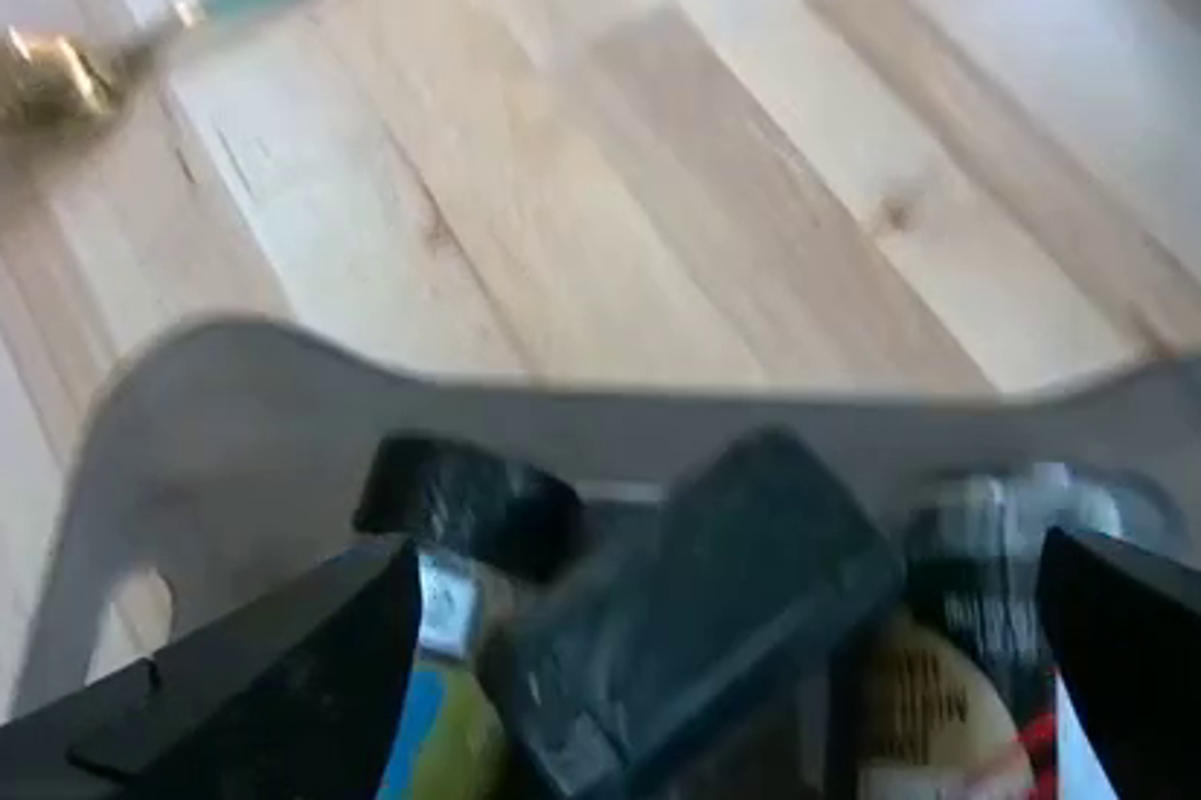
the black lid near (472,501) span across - 0.8 inches
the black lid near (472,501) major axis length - 1.6 inches
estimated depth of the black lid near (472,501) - 6.8 inches
